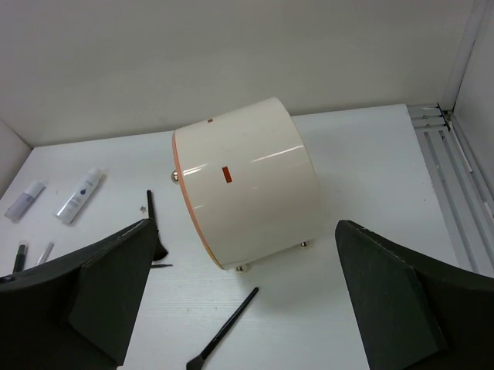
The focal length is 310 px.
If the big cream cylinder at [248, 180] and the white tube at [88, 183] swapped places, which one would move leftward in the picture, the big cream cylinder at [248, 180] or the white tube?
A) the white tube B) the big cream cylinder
B) the big cream cylinder
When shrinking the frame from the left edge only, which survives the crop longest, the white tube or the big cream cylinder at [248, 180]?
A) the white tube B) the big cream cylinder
B) the big cream cylinder
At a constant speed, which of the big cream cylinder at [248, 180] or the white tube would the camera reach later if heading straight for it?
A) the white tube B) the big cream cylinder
A) the white tube
